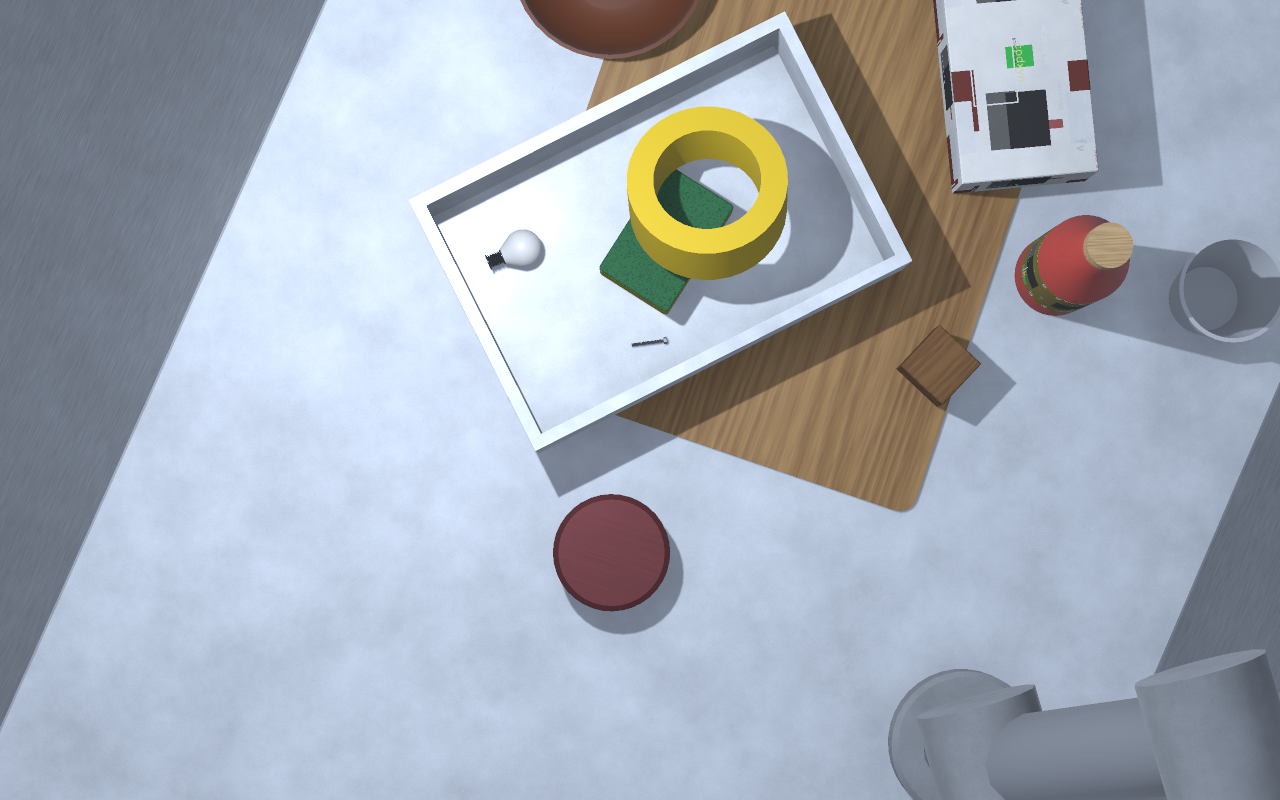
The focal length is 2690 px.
- I'm trying to figure out if the surface at column 1276, row 673 or the cube seen at column 938, row 366 is closer to the camera. Which?
- That would be the cube seen at column 938, row 366.
- Which one is deeper in the image, the bottle seen at column 1073, row 265 or the surface at column 191, row 217?
- The surface at column 191, row 217, by depth.
- Work out which of the surface at column 962, row 161 and the surface at column 289, row 52 is closer to the camera.
- That would be the surface at column 962, row 161.
- Compute the depth of the can seen at column 611, row 552 in camera coordinates. (Unit: m)
- It's about 1.94 metres away.
- The surface at column 682, row 340 — depth (m)?
- Roughly 1.98 metres from the viewpoint.
- Looking at this photo, what's the depth of the surface at column 392, row 674 (m)?
- 1.98 metres or so.
- Distance between the surface at column 962, row 161 and the can seen at column 611, row 552 please
(Unit: m)
- Looks like 0.38 metres.
